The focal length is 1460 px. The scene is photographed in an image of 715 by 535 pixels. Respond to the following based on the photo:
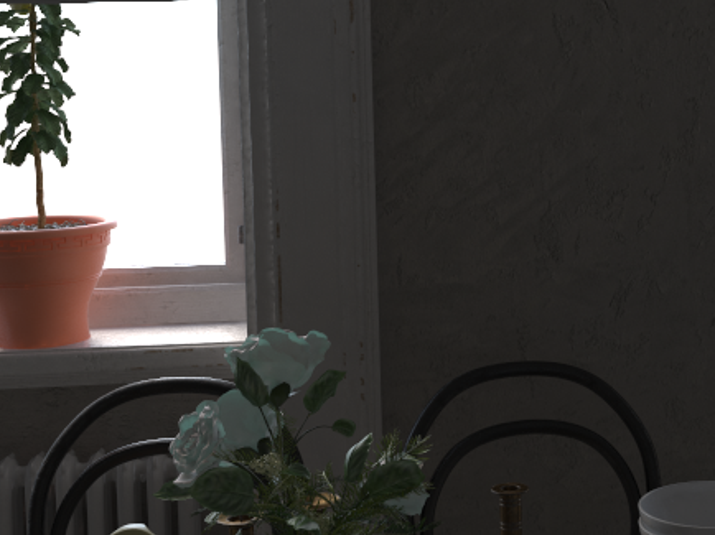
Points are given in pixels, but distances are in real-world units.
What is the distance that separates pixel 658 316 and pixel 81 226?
3.23 ft

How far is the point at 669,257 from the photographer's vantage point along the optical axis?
93.8 inches

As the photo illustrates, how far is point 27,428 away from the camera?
105 inches

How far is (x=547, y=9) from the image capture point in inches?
91.7

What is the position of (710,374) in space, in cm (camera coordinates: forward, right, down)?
(241, 59, 18)

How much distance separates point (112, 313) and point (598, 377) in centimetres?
98

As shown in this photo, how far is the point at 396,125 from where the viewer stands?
236cm

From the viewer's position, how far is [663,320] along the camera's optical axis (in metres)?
2.40

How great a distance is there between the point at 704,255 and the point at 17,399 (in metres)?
1.20

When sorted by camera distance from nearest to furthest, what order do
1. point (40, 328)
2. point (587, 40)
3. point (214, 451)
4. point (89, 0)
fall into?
1. point (214, 451)
2. point (89, 0)
3. point (587, 40)
4. point (40, 328)

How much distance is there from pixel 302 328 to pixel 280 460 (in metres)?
0.99

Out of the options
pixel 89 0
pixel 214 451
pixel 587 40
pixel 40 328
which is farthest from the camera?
pixel 40 328

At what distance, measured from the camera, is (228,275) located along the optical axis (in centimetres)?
280

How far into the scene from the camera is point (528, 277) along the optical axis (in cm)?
239

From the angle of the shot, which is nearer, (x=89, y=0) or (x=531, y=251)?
(x=89, y=0)

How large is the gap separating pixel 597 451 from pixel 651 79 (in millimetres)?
626

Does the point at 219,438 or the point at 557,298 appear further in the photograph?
the point at 557,298

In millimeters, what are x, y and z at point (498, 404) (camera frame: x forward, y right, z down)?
(2424, 232, 225)

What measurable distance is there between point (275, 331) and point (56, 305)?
1287 millimetres

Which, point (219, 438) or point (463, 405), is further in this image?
point (463, 405)

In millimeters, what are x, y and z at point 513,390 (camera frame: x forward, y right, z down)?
(2419, 256, 204)

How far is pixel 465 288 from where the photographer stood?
240cm

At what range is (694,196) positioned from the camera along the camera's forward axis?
237 cm
